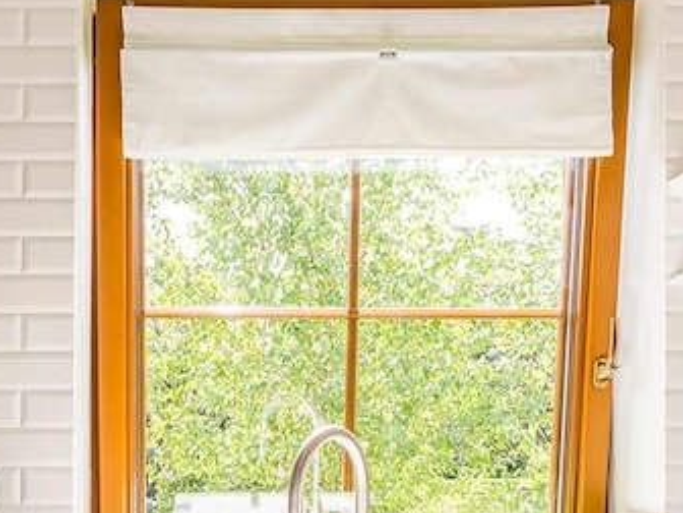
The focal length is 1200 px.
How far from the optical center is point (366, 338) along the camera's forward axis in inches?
102

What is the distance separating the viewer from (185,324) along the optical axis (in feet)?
8.38

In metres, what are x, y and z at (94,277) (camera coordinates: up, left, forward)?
(-0.04, 0.53, 2.53)

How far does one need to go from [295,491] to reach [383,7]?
41.8 inches

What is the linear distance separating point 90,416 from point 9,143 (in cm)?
60

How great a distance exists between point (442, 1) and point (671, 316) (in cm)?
80

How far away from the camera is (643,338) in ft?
8.15

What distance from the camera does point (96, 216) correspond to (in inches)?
99.1

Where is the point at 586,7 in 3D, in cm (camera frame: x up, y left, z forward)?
(50, -49, 257)

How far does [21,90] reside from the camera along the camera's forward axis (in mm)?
2306

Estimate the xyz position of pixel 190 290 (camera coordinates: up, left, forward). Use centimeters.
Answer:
(-7, 33, 256)

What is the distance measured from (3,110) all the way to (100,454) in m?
0.73

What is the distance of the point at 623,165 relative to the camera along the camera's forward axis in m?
2.62

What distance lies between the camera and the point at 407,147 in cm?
249

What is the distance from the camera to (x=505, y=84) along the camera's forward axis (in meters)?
2.52

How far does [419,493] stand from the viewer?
8.36ft

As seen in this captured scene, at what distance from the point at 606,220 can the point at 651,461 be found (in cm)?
51

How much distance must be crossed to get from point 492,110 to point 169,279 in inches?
29.7
